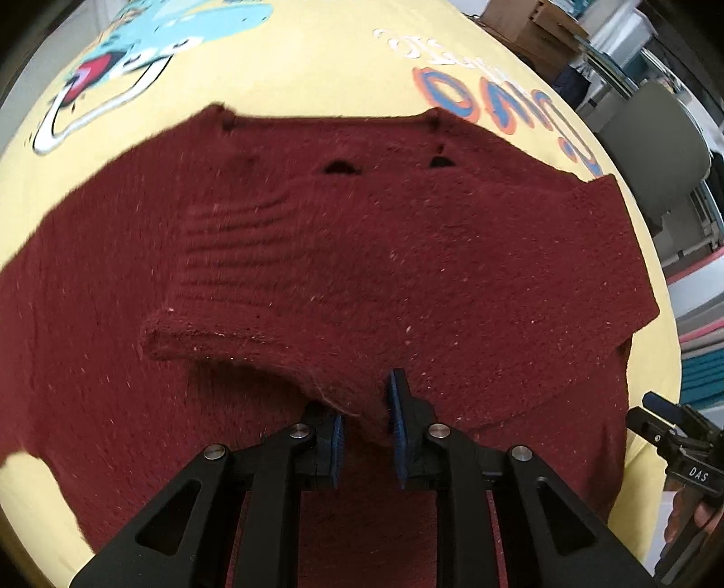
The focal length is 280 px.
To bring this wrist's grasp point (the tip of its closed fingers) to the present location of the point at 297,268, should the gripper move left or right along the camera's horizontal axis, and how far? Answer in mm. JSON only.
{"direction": "left", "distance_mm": 28}

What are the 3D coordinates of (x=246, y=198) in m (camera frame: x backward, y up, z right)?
(-0.116, 0.050, -0.056)

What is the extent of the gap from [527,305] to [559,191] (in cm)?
11.8

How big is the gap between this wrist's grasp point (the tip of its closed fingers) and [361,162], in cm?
11.1

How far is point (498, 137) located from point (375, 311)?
6.77 inches

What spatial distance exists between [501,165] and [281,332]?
17.9cm

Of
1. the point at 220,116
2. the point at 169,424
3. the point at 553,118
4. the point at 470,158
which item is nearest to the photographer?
the point at 169,424

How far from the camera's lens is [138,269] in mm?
99

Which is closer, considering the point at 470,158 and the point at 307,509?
the point at 307,509

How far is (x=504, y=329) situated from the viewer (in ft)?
0.429

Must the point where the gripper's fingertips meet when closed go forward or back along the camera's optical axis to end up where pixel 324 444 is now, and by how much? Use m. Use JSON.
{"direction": "back", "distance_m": 0.058}

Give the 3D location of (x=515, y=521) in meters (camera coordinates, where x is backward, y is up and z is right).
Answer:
(-0.045, -0.053, 0.037)

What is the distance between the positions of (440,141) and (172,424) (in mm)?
217

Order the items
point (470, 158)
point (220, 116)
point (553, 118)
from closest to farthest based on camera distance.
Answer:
point (220, 116), point (470, 158), point (553, 118)

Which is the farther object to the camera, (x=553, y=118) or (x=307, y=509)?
(x=553, y=118)

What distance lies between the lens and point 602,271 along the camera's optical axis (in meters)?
0.153

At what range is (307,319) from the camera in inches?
4.45

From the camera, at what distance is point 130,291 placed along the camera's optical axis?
9.6 cm

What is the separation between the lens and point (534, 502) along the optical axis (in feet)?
0.144

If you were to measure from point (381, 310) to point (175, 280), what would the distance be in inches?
3.67

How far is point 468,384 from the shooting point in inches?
4.71

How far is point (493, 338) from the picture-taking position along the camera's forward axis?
0.128 m

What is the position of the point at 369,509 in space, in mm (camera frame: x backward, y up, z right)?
(-97, -88, 2)

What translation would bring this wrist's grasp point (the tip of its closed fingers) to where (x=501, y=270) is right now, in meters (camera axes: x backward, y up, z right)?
(-0.007, 0.053, 0.074)

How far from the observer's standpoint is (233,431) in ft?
0.313

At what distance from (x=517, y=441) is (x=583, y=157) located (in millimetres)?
353
